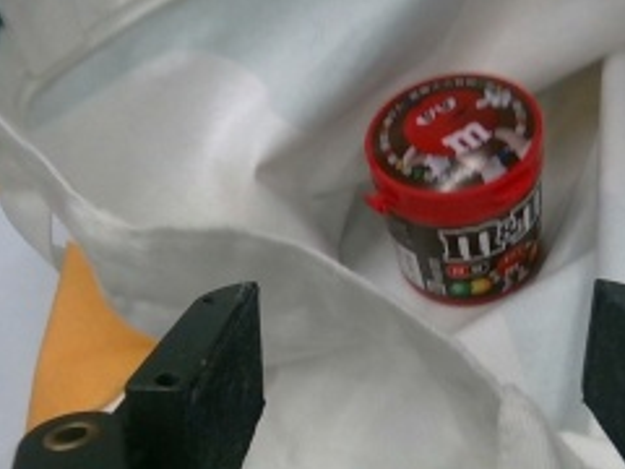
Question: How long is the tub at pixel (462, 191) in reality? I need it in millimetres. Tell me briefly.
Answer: Tip to tip, the tub at pixel (462, 191) measures about 91mm.

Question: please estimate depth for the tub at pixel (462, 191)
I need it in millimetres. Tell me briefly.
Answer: The distance between the lens and the tub at pixel (462, 191) is 187mm.

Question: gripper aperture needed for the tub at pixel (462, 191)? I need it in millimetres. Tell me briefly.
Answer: To grasp the tub at pixel (462, 191), the gripper must open about 59mm.

